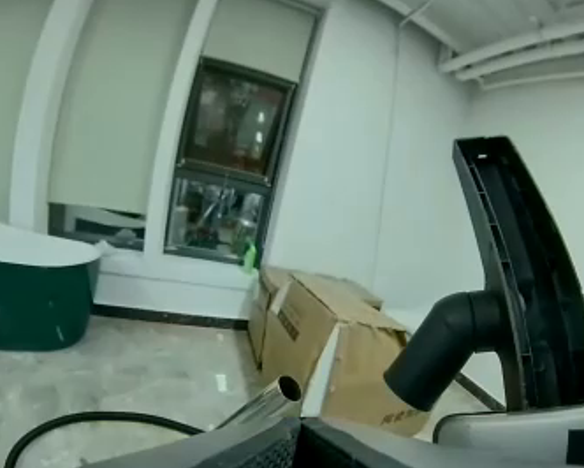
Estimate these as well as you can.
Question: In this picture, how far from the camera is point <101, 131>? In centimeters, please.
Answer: 155.2

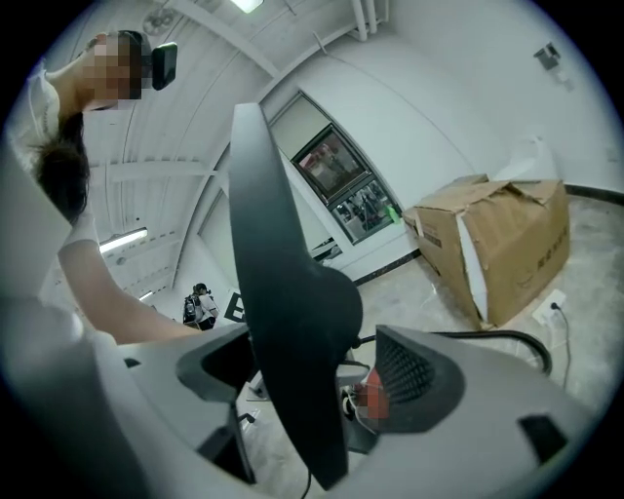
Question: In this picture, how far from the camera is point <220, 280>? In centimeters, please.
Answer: 276.6

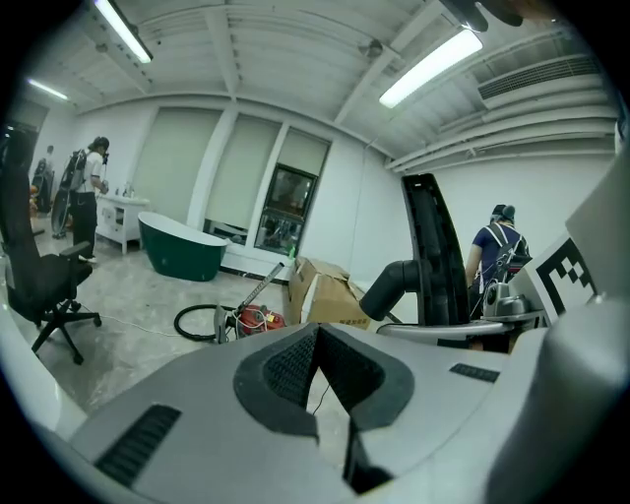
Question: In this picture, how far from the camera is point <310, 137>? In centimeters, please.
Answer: 218.5

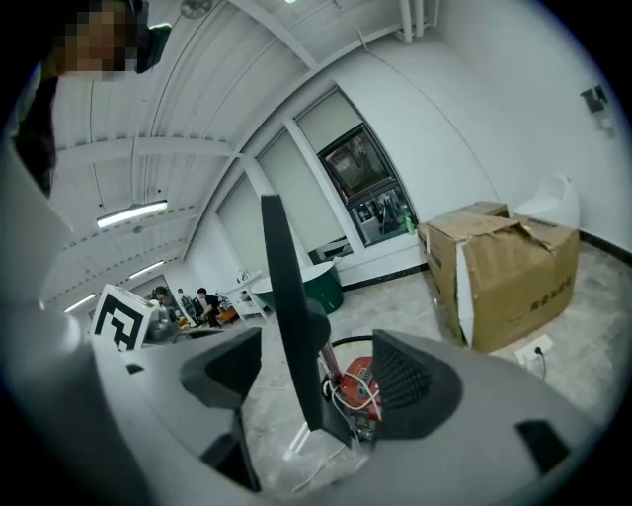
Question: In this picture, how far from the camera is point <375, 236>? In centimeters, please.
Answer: 191.7

